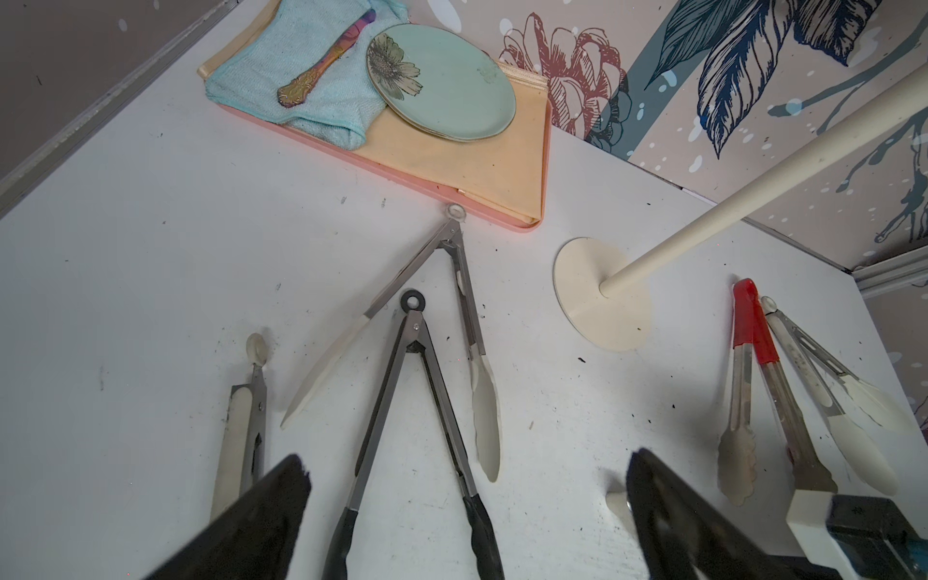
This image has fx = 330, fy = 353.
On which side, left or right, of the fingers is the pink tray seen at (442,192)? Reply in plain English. To center on the pink tray, the arm must translate left.
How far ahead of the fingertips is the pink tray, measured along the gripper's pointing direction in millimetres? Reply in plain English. To be level with the pink tray, the gripper must still advance 306 mm.
